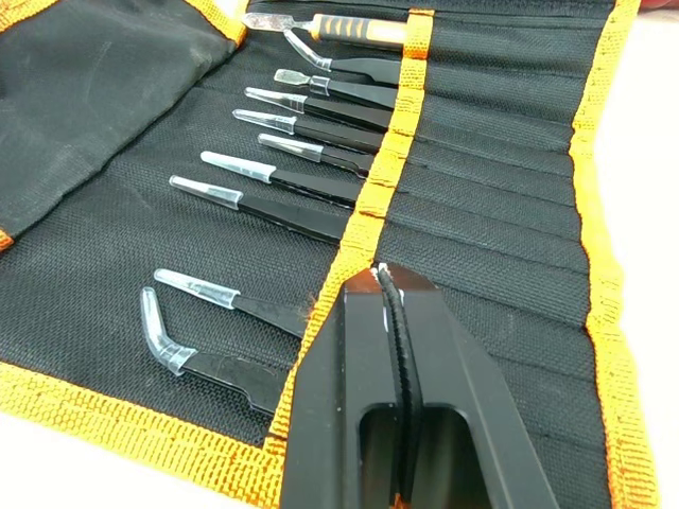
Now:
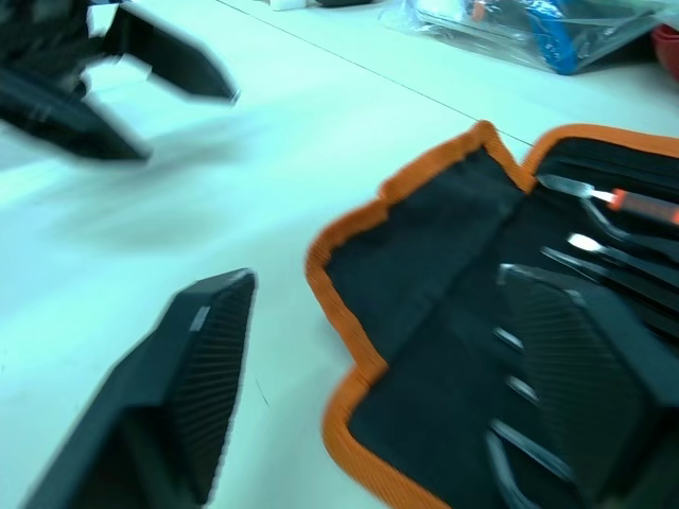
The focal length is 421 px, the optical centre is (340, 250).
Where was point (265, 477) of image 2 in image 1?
out of view
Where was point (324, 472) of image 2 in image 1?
out of view
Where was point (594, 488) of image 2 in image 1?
on the gripper
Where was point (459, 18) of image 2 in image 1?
out of view
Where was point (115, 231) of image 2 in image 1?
out of view
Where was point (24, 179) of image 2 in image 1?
out of view
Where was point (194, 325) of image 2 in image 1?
on the gripper
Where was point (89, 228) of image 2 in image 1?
out of view
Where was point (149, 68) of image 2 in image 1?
out of view
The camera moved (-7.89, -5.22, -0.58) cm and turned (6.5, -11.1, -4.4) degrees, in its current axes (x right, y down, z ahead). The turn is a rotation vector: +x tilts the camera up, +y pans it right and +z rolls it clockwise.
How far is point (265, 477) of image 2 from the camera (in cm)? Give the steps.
Match in image 1: out of view, so can't triangulate
Estimated depth ~ 12.6 cm
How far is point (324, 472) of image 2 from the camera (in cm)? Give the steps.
Match in image 1: out of view, so can't triangulate
Estimated depth ~ 12.8 cm
